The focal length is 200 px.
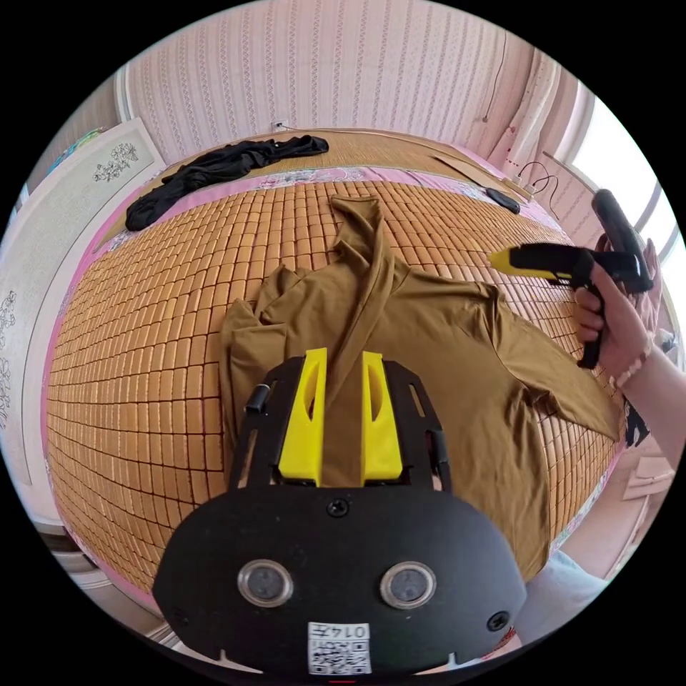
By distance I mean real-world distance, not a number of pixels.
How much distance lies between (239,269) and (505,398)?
0.429m

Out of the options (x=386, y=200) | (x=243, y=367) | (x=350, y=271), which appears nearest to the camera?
(x=243, y=367)

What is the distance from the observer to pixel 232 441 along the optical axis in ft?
0.587

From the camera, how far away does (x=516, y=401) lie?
0.215m

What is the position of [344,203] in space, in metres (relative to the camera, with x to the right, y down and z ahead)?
(-0.004, -0.300, 0.350)

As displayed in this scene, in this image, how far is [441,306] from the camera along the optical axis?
26.4 centimetres

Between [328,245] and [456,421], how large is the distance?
1.034ft

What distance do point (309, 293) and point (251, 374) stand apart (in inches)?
4.80

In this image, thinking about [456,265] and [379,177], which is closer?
[456,265]

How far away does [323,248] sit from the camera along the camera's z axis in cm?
30.0

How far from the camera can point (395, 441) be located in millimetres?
70

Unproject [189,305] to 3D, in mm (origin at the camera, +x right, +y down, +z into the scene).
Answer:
(-234, -66, 241)

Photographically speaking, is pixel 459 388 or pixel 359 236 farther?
pixel 359 236

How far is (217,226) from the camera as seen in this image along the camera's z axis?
0.319 metres

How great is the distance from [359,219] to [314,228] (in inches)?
3.23

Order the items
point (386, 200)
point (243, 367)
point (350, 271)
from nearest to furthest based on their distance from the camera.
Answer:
point (243, 367), point (350, 271), point (386, 200)

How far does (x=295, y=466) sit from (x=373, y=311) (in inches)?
8.17

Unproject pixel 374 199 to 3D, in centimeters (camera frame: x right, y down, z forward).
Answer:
(6.0, -32.5, 36.2)

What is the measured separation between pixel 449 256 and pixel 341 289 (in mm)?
220

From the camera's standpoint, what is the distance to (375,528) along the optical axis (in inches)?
1.60

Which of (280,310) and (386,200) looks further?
(386,200)

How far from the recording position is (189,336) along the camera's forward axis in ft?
0.729

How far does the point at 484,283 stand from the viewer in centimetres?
27.6
